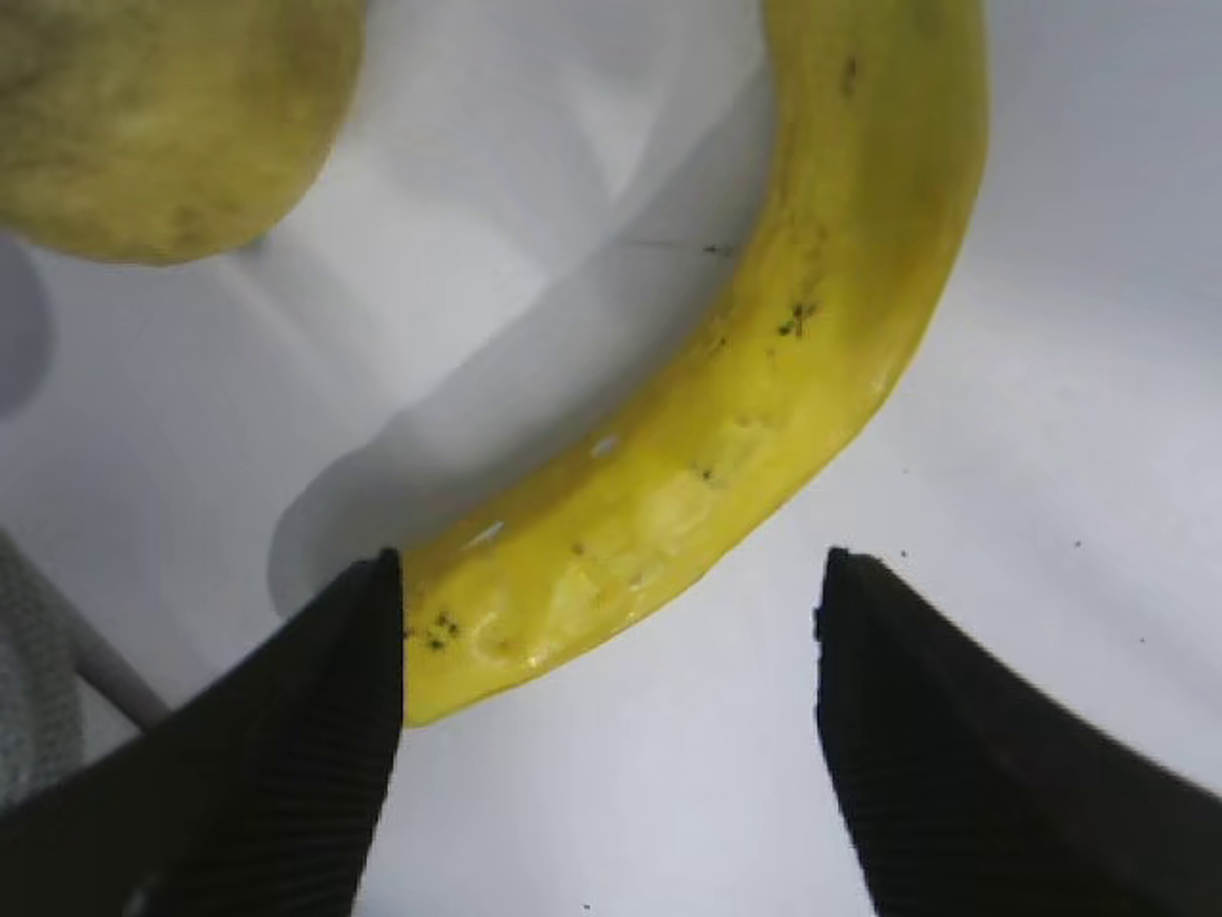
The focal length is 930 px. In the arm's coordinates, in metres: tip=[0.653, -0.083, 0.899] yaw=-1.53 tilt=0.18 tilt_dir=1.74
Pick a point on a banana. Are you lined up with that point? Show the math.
Banana: at (764, 383)
Going straight down, the gripper lands at: (649, 456)
Gap right in the picture ≈ 0.019 m
Gap up in the picture ≈ 0.015 m
Picture right, in the arm's axes = (cos(yaw), sin(yaw)) = (cos(-1.53), sin(-1.53)) = (0.041, -0.999)
Picture up, in the arm's axes = (-sin(yaw), cos(yaw)) = (0.999, 0.041)
Move = gap right · picture right + gap up · picture up = 0.019 · (0.041, -0.999) + 0.015 · (0.999, 0.041) = (0.016, -0.018) m
Goal = tip + move = (0.653, -0.083) + (0.016, -0.018) = (0.669, -0.101) m
Distance to move = √(0.016² + (-0.018)²) = 0.024 m
Lined up (within 0.02 m)? 0.024 ≥ 0.02, so no
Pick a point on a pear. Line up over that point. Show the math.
Pear: at (174, 115)
Going straight down, the gripper lands at: (649, 456)
Gap right in the picture ≈ -0.066 m
Gap up in the picture ≈ 0.056 m
Picture right, in the arm's axes = (cos(yaw), sin(yaw)) = (cos(-1.53), sin(-1.53)) = (0.041, -0.999)
Picture up, in the arm's axes = (-sin(yaw), cos(yaw)) = (0.999, 0.041)
Move = gap right · picture right + gap up · picture up = -0.066 · (0.041, -0.999) + 0.056 · (0.999, 0.041) = (0.053, 0.068) m
Goal = tip + move = (0.653, -0.083) + (0.053, 0.068) = (0.706, -0.015) m
Distance to move = √(0.053² + 0.068²) = 0.086 m
Lined up before moving (within 0.02 m)? 0.086 ≥ 0.02, so no
